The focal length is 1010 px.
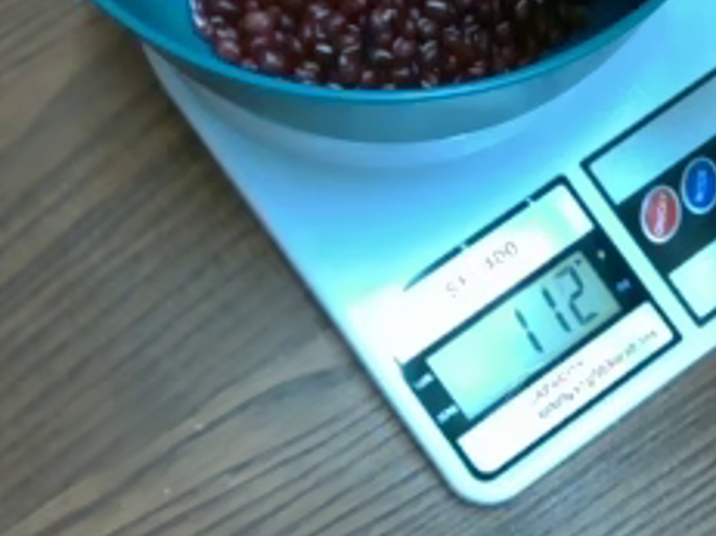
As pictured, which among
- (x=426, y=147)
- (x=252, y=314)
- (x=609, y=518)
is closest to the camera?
(x=426, y=147)

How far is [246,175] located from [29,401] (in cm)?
8.9

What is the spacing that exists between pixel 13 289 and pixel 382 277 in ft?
0.358

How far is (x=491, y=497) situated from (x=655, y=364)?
0.188 ft

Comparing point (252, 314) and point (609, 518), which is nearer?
point (609, 518)

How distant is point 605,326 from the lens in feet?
0.875

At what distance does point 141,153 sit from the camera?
310mm

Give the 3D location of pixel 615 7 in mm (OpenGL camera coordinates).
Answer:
(67, 67, -259)

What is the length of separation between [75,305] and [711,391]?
183mm

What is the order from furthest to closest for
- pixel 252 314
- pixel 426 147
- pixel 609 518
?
pixel 252 314 > pixel 609 518 > pixel 426 147

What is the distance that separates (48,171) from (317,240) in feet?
0.295

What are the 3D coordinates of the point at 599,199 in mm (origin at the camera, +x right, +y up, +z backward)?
(67, 19, -273)

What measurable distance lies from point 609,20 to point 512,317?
0.081m

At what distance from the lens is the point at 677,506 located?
0.267m

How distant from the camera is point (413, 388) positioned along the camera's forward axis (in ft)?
0.870

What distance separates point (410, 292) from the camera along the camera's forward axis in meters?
0.270

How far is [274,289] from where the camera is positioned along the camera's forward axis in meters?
0.295

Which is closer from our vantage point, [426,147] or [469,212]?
[426,147]

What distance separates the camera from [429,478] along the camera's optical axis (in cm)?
27.5

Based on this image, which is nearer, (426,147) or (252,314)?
(426,147)

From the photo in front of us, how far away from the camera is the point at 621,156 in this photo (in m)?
0.275

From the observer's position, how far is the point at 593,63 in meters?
0.213

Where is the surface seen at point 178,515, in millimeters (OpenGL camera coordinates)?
(-49, -68, -279)
